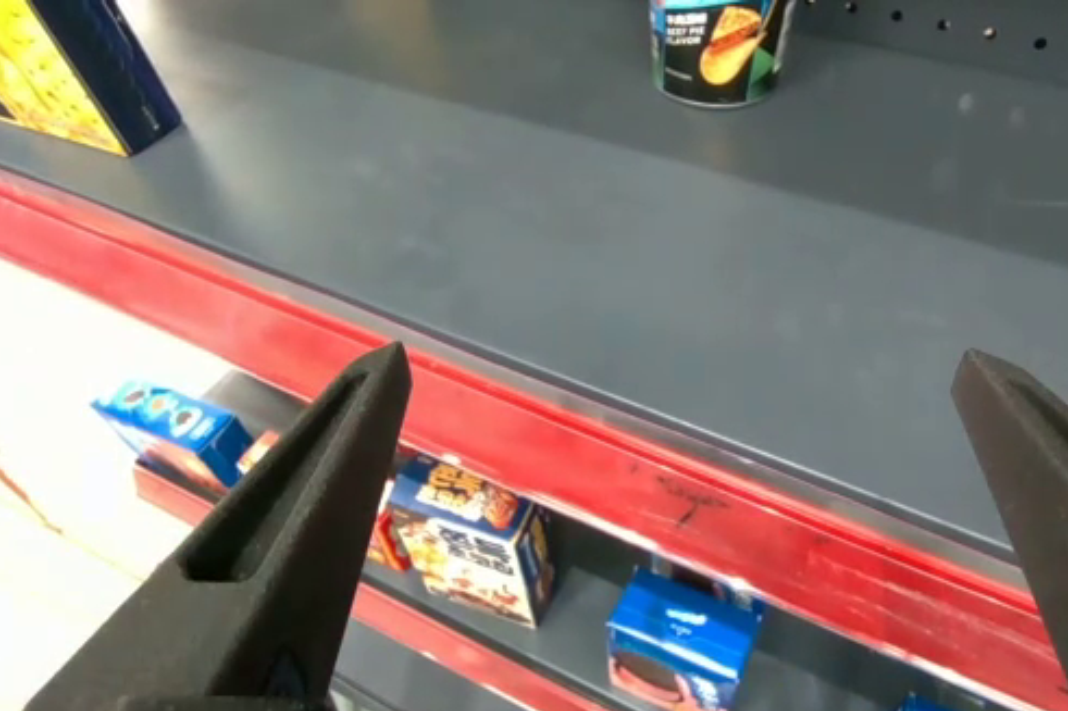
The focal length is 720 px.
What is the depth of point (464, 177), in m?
0.350
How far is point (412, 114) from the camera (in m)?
0.381
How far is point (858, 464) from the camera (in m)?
0.259
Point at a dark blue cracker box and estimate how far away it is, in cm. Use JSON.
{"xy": [188, 435], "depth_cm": 61.9}
